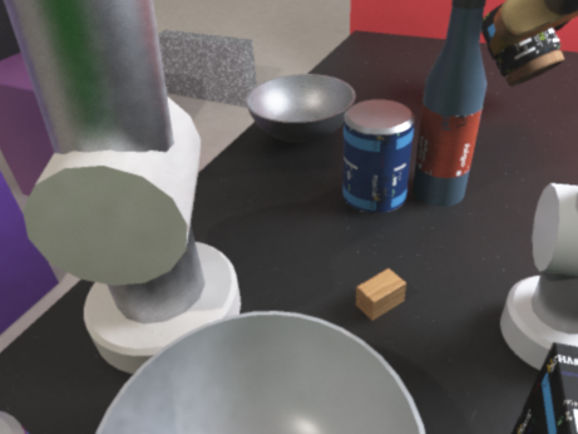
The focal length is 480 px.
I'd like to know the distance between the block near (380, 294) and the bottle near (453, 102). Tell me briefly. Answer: 20.4 cm
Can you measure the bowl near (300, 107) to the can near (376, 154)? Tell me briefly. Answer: 27.6 cm or so.
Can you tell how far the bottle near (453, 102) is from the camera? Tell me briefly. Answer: Roughly 46.7 cm from the viewpoint.
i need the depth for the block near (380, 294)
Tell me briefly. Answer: The camera is 42.0 cm from the block near (380, 294).
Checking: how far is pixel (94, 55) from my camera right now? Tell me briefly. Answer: Around 25.8 cm.
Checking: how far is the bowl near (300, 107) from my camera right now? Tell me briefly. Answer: It's roughly 73.4 cm from the lens.
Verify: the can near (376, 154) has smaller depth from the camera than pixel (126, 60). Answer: No
